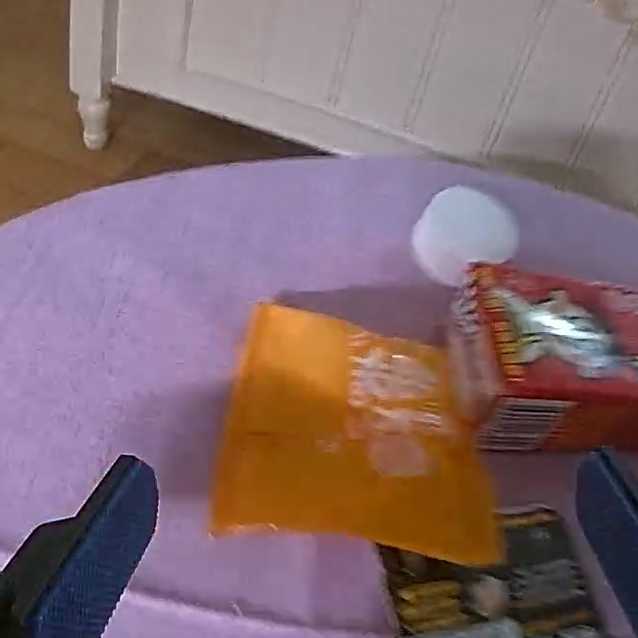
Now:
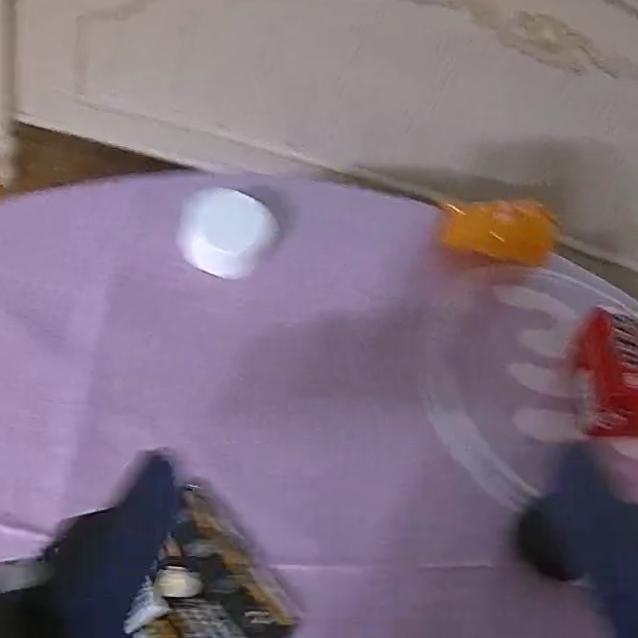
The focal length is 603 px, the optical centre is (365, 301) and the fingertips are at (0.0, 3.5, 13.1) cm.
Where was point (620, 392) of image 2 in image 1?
out of view
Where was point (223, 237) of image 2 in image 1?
[460, 238]
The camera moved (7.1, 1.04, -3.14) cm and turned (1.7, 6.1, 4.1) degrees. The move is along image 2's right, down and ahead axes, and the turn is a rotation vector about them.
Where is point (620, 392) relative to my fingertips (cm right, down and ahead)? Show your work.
In image 1: out of view, so can't triangulate
Depth by eye ≈ 22.6 cm
Right of the camera ≈ 10.3 cm
Down from the camera ≈ 3.7 cm
From the fingertips = (right, down, depth) - fingertips = (10.3, 3.7, 22.6) - (0.0, 3.5, 13.1) = (10.3, 0.2, 9.5) cm
Is that point where the fingertips would close? no
